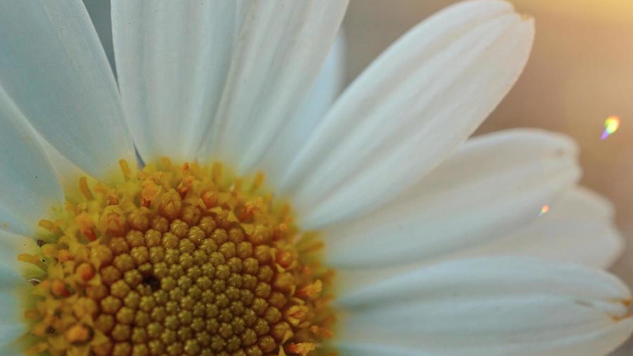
[request] Depth estimate for the white petal located at (x=494, y=313), please. I need it in millimeters. A rough figure will do.
[reply] Maybe 75 mm.
[request] Estimate, in the real 3D scene, the distance from the white petal located at (x=494, y=313) to the disc floret located at (x=178, y=308). I need it in millimeters. A rough figure will do.
[reply] Best guess: 17 mm.
[request] What's the camera's distance to the blurred petal located at (x=409, y=109), in millimeters? A rough figure will do.
[reply] Estimated at 76 mm.
[request] What distance is the disc floret from the camera at, in millimeters? A rough figure will do.
[reply] Around 72 mm.
[request] What's the depth to point (x=327, y=145), in millimeters? A rough figure will do.
[reply] Roughly 79 mm.
[request] depth from camera for point (x=421, y=142)
I need it in millimeters. A rough figure will do.
[reply] 76 mm, roughly.
[request] depth of point (x=277, y=263)
I need it in millimeters. A rough figure will do.
[reply] 77 mm.
[request] I want to know how far point (x=53, y=74) is from the camera. I need it in millimeters. A rough figure will do.
[reply] Looks like 71 mm.
